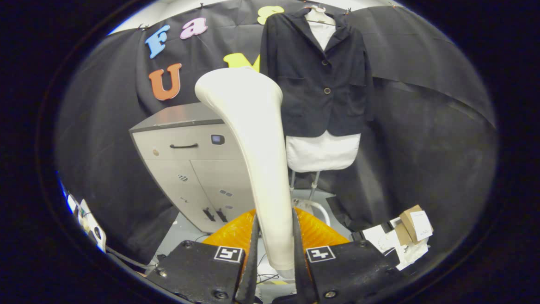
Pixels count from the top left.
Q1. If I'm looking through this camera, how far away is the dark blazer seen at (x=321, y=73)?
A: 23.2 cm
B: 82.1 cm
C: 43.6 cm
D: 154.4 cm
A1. C

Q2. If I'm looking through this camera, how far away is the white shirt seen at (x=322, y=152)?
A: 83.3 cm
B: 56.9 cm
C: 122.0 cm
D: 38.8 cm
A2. B

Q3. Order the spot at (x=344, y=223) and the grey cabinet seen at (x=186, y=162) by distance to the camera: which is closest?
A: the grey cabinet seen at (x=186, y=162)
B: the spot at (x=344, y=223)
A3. A

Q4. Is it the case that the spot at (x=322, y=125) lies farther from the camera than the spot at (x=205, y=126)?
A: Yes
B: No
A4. A

